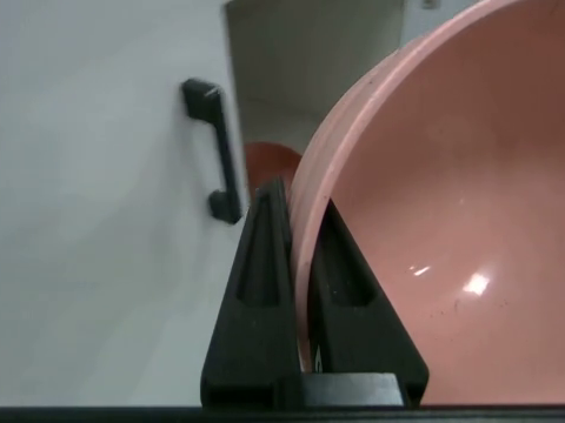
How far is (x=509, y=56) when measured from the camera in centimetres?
13.0

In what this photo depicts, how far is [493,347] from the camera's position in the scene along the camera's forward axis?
0.164 meters

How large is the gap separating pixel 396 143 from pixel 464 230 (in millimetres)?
56

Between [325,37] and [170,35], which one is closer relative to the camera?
[170,35]

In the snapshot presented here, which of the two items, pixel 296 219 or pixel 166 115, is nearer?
pixel 296 219

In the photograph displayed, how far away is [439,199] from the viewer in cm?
16.4

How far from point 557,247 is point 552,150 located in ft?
0.134

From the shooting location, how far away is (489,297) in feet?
0.557

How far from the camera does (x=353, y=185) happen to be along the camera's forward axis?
0.465ft

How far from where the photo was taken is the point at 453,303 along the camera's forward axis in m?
0.169

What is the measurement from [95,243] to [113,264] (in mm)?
18

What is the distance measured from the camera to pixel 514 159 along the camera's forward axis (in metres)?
0.161

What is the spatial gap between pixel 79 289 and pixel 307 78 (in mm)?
555

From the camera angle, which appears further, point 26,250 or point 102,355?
point 102,355

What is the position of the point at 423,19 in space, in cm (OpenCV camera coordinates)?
(18.2, -25.0, 51.4)

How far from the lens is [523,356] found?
16.1 cm

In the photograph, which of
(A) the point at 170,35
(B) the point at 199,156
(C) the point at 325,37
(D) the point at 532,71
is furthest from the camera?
(C) the point at 325,37

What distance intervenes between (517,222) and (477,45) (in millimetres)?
83

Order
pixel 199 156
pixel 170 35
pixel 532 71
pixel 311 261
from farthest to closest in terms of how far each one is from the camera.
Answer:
pixel 199 156 → pixel 170 35 → pixel 532 71 → pixel 311 261

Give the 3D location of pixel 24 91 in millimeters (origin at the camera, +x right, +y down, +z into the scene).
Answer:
(-90, -42, 130)

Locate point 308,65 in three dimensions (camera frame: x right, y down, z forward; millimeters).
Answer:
(41, -237, 632)

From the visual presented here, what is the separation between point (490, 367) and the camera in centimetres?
16.1

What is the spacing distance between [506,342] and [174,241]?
6.79 inches
